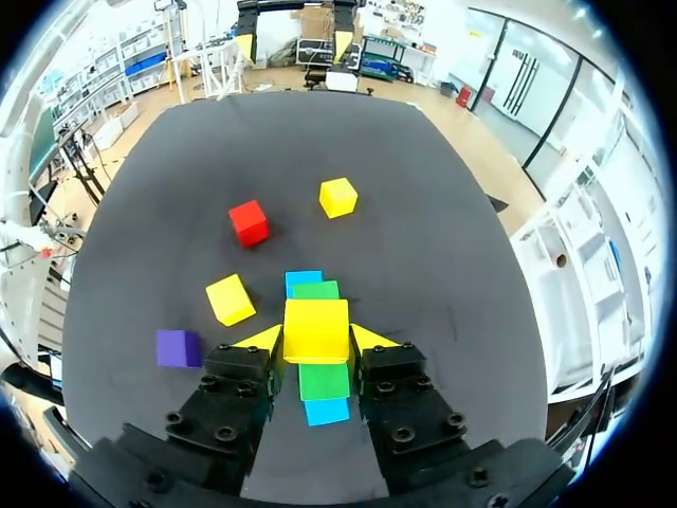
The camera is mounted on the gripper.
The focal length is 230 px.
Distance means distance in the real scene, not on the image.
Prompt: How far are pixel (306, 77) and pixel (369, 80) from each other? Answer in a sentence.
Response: The distance from pixel (306, 77) to pixel (369, 80) is 121.5cm.

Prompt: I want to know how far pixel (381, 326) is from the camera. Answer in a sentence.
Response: From where the picture was taken, pixel (381, 326) is about 19.4cm away.

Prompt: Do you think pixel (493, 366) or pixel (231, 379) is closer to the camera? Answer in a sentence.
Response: Between pixel (493, 366) and pixel (231, 379), the lens is nearest to pixel (231, 379).

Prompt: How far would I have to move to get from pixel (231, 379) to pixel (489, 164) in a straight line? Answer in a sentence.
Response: The vector from pixel (231, 379) to pixel (489, 164) has a length of 294.8cm.

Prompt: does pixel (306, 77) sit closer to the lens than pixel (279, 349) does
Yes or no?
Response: No

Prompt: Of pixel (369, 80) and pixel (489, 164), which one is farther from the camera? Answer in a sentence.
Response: As for pixel (489, 164) and pixel (369, 80), the farther away is pixel (369, 80).

